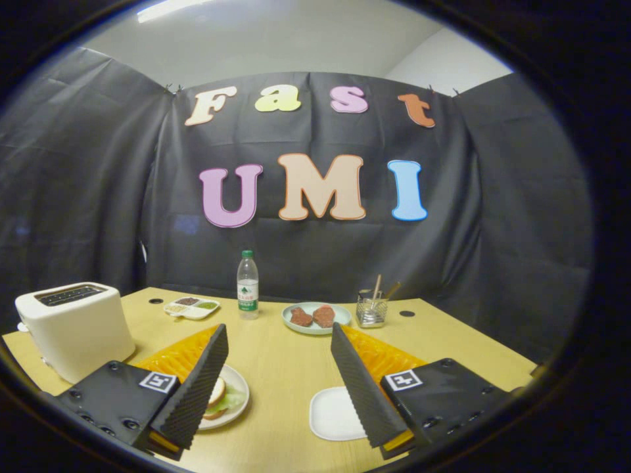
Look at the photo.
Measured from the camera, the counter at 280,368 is 0.363 m away.
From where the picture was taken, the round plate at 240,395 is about 0.230 m away.
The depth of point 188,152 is 0.982 m.
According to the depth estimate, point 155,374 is 0.053 m from the camera.
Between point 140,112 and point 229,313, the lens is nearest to point 229,313.
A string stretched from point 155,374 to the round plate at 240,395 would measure 0.281 m.
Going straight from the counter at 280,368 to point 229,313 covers 0.333 m.
